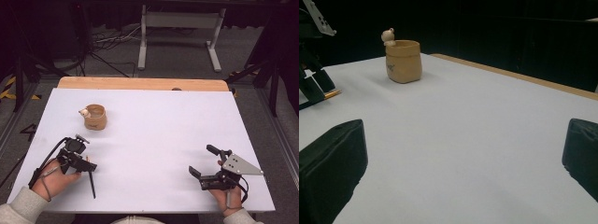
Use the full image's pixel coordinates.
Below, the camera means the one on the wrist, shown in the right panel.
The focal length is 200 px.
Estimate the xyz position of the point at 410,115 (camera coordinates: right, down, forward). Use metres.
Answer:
(-0.059, 0.005, 0.316)

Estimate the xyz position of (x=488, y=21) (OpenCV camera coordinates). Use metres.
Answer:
(0.247, -0.561, 1.264)

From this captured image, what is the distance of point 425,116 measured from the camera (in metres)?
0.313

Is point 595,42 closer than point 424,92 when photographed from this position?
No

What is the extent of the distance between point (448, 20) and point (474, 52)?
35.3 centimetres

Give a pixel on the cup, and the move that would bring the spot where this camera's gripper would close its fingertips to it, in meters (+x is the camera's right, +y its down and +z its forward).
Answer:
(403, 60), offset (-0.099, -0.112, 0.298)

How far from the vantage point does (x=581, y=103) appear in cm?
36.0

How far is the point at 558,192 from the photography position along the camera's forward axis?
18.9 cm

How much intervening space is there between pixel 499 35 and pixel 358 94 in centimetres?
132.9

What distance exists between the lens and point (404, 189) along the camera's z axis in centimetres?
19.0

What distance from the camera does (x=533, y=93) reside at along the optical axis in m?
0.394

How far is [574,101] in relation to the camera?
365 millimetres

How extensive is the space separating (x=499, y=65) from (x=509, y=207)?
1.527 m

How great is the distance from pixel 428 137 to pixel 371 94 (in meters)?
0.183

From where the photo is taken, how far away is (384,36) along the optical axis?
41.8 cm

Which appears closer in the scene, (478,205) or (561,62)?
(478,205)

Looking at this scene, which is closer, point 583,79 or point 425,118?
point 425,118

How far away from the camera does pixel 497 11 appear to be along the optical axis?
1.592 metres
